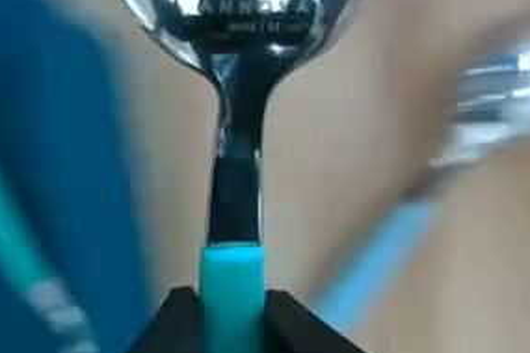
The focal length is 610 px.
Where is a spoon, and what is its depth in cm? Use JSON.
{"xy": [521, 84], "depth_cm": 18.7}
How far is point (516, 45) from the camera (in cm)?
18.6
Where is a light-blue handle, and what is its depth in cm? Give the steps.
Position in the image: (344, 305)
Edges: (361, 248), (398, 276)
Size in the image = sqrt((398 - 361)^2 + (276 - 248)^2) = 46 px
Real size: about 1.6 cm
Depth = focal length * real size / size in the image = 610 * 1.6 / 46 = 21.2 cm
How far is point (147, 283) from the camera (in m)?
0.247
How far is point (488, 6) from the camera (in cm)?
18.7
